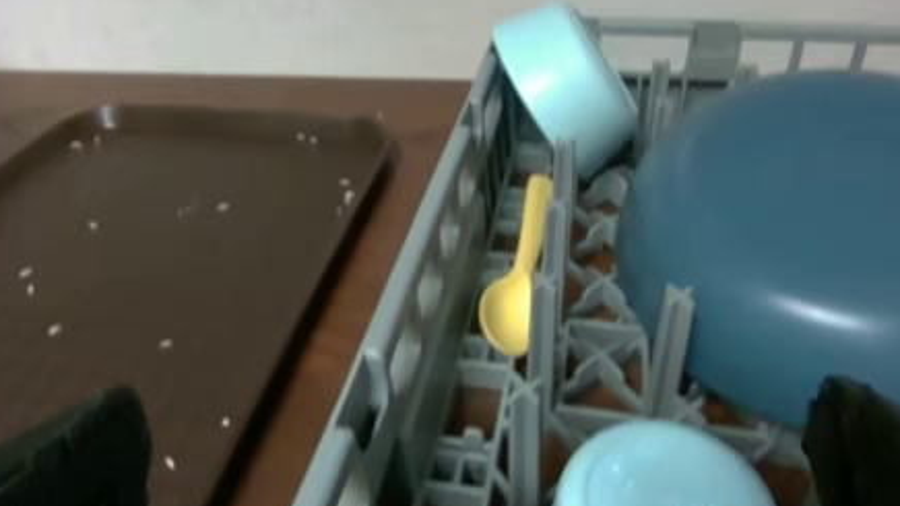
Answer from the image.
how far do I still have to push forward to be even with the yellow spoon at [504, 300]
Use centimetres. 22.0 centimeters.
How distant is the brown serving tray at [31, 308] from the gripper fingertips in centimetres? 40.3 centimeters.
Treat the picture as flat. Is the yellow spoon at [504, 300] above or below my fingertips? Above.
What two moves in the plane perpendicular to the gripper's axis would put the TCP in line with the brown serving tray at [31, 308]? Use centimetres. Left by 26.2 centimeters / down by 15.7 centimeters.
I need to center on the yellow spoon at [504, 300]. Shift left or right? Right.
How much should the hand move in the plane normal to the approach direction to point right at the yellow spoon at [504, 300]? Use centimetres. Right by 1.9 centimeters / down by 12.1 centimeters.
